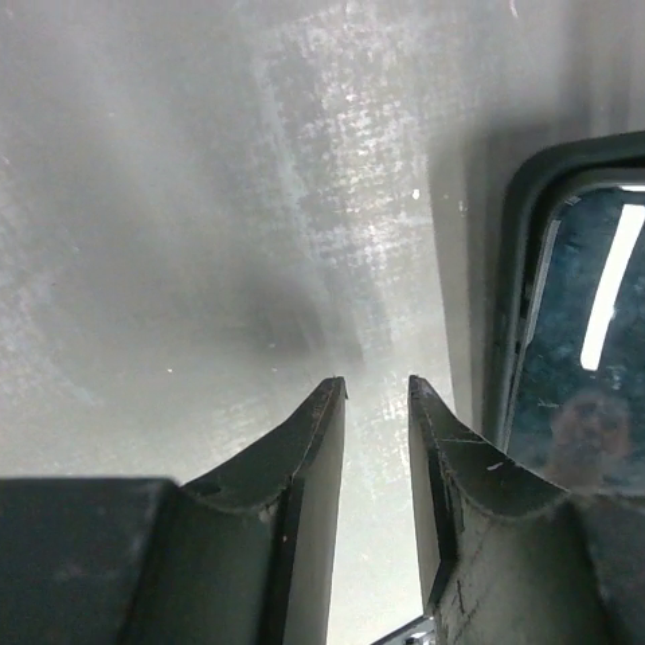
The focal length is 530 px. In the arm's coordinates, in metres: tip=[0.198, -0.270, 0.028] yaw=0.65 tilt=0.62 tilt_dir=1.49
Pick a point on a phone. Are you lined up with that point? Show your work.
Phone: at (640, 339)
Going straight down, the gripper lands at: (352, 366)
Offset right in the image ~ 0.072 m
Offset up in the image ~ 0.013 m
Image right, in the arm's axes = (cos(yaw), sin(yaw)) = (cos(0.65), sin(0.65)) = (0.796, 0.605)
Image up, in the arm's axes = (-sin(yaw), cos(yaw)) = (-0.605, 0.796)
Move = offset right * image right + offset up * image up = 0.072 * (0.796, 0.605) + 0.013 * (-0.605, 0.796) = (0.049, 0.054) m
Target = tip + move = (0.198, -0.270) + (0.049, 0.054) = (0.247, -0.216) m
Distance to move = sqrt(0.049**2 + 0.054**2) = 0.073 m
Lined up (within 0.02 m)? 0.073 >= 0.02, so no
